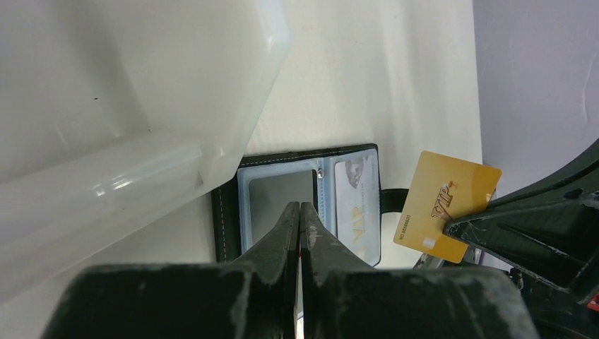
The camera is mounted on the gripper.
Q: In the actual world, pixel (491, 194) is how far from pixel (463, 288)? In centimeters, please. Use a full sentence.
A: The distance of pixel (491, 194) from pixel (463, 288) is about 21.3 centimetres.
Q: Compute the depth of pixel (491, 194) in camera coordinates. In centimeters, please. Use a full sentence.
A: The distance between the camera and pixel (491, 194) comes out to 21.1 centimetres.
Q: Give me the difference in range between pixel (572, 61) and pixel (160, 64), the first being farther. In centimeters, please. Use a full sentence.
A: The difference in camera distance, pixel (572, 61) minus pixel (160, 64), is 33.4 centimetres.
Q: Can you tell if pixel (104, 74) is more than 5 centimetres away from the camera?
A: Yes
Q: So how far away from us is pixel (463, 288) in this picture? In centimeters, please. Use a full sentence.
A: Pixel (463, 288) sits 3.1 centimetres from the camera.
